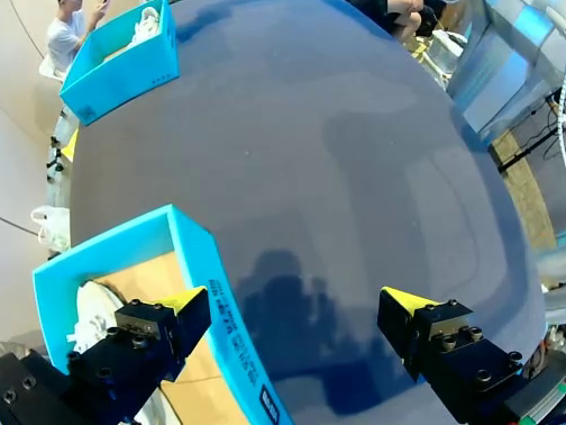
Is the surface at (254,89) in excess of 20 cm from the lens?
yep
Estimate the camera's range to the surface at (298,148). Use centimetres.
About 40.7 cm from the camera.
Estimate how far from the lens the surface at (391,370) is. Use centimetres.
The camera is 29.1 cm from the surface at (391,370).
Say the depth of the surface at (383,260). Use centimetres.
Looks like 34.7 cm.
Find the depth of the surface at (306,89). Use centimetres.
Looks like 45.3 cm.
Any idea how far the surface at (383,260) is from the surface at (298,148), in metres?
approx 0.238 m
